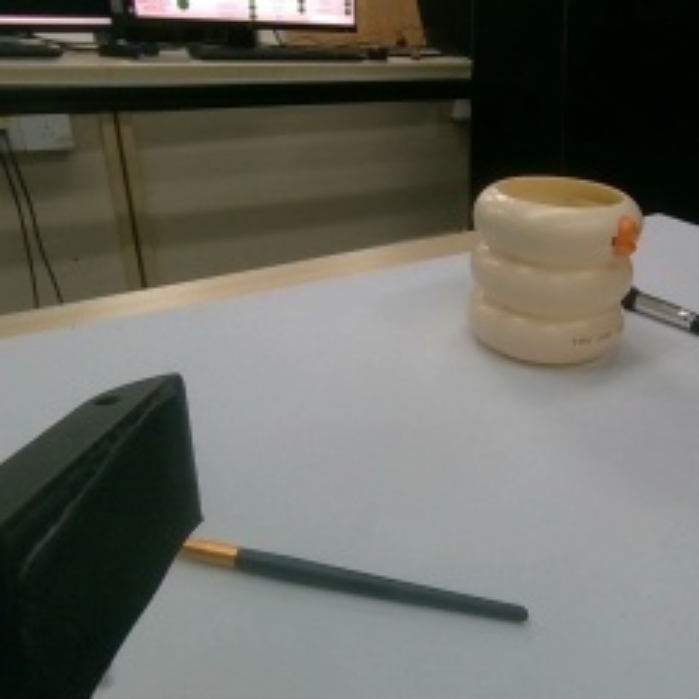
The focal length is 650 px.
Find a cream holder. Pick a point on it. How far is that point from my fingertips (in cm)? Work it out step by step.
Where the fingertips would meet: at (494, 397), depth ≈ 11.4 cm
Cream holder: at (556, 223), depth ≈ 36.0 cm
Forward = object depth - fingertip depth = 36.0 - 11.4 = 24.6 cm
Right of the fingertips ≈ 5.5 cm
Down from the fingertips ≈ -8.0 cm
Distance = √(forward² + right² + down²) = √(24.6² + 5.5² + (-8.0)²) = 26.4 cm
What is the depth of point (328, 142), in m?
1.715
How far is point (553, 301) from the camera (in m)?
0.380
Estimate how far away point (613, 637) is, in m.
0.229
